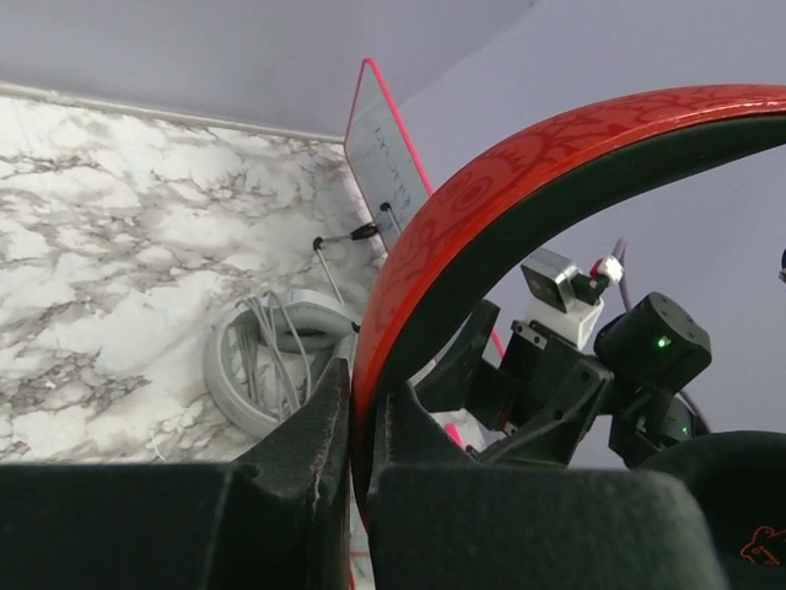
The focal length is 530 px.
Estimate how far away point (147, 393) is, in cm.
53.9
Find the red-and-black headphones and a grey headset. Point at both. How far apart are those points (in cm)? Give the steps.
Red-and-black headphones: pixel (626, 144), depth ≈ 9.6 cm
Grey headset: pixel (297, 320), depth ≈ 63.1 cm
Difference in the image plane ≈ 16.6 cm
Depth difference = 63.1 - 9.6 = 53.5 cm
Distance = sqrt(difference in the image plane^2 + depth difference^2) = sqrt(16.6^2 + 53.5^2) = 56.0 cm
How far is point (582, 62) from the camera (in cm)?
81.9
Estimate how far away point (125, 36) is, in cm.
57.0
